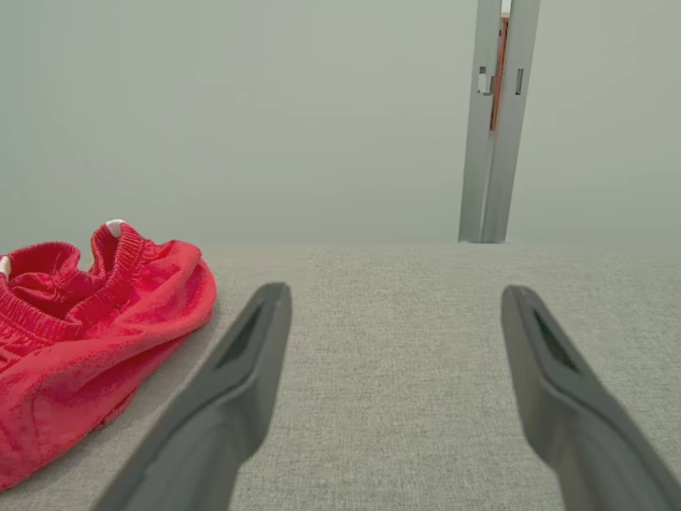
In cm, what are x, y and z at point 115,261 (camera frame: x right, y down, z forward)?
(-15.8, 0.4, 37.9)

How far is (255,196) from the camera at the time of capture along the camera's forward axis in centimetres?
82.5

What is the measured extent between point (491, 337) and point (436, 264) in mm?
125

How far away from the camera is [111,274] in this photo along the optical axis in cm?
37.1

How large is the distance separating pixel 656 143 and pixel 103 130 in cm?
82.0

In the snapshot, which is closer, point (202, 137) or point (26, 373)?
point (26, 373)

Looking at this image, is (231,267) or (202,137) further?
(202,137)

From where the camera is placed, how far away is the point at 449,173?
792 millimetres

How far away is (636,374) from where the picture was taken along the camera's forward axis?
12.31 inches

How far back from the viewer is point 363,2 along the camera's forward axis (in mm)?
699

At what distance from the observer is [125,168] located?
81.4cm

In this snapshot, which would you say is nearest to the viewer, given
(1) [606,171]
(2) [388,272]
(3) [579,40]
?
(2) [388,272]

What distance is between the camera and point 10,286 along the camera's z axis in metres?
0.347

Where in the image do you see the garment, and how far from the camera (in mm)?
[42, 365], 257 mm

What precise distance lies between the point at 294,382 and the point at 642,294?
287mm

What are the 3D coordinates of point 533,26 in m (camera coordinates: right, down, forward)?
(0.261, -0.311, 0.699)

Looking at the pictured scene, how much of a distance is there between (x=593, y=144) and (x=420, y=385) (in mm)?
607

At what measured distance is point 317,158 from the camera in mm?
794
